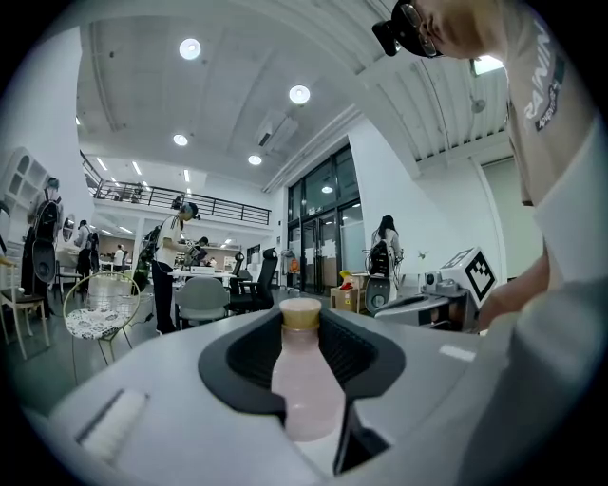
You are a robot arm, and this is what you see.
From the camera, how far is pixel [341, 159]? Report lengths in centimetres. I'd estimate 418.7 centimetres.
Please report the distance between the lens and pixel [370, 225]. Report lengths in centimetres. Roughly 287.4 centimetres.
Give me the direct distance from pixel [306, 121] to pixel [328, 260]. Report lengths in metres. Approximately 4.541 metres.
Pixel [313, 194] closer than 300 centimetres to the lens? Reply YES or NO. NO
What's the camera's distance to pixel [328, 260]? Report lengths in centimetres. I'd estimate 423.1 centimetres.
